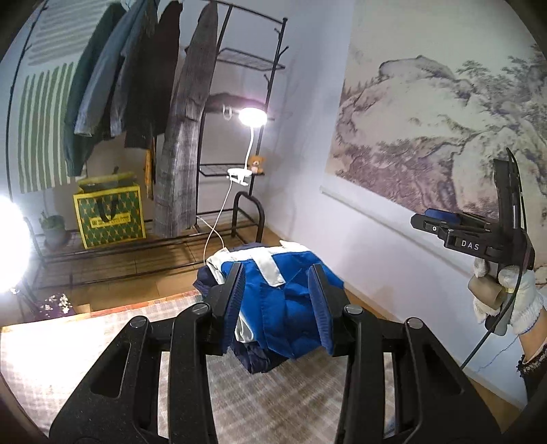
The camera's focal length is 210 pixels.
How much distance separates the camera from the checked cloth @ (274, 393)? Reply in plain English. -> It's about 32.0cm away.
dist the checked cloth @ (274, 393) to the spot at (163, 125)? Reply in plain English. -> Around 83.6cm.
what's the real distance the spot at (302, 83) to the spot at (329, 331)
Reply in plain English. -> Around 150.7cm.
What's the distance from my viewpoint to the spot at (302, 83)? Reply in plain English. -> It's roughly 122.6cm from the lens.
